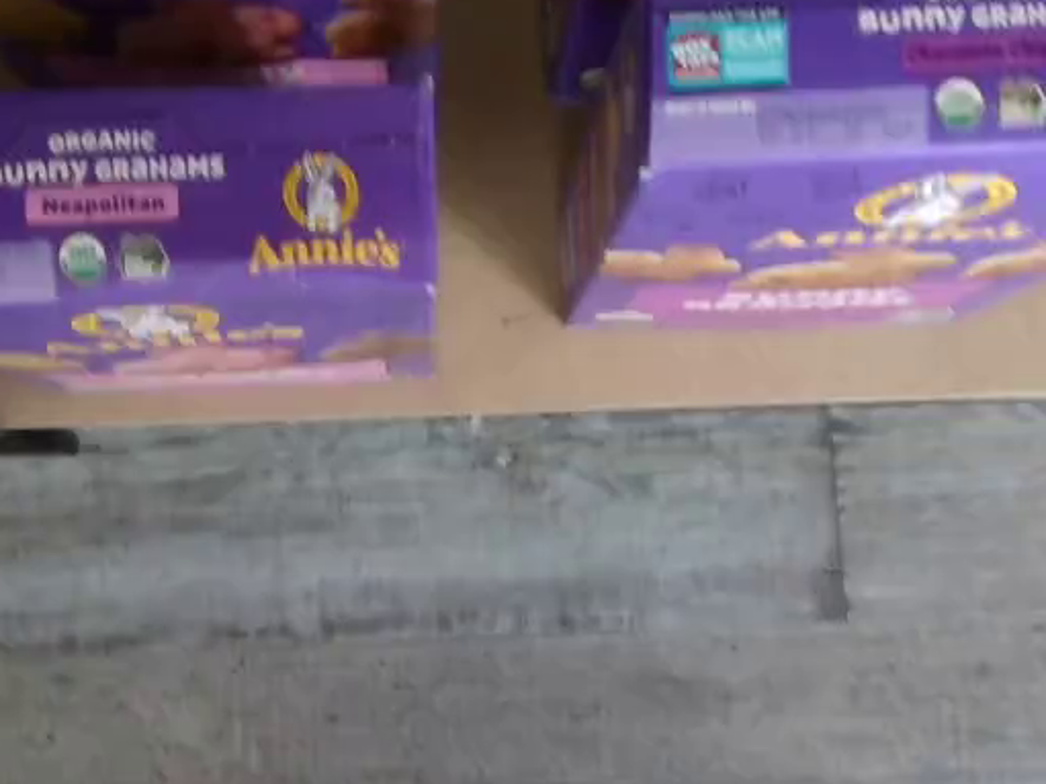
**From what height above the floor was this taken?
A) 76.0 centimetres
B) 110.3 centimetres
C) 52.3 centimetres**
C)

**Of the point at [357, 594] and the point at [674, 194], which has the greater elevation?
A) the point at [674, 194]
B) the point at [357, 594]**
A)

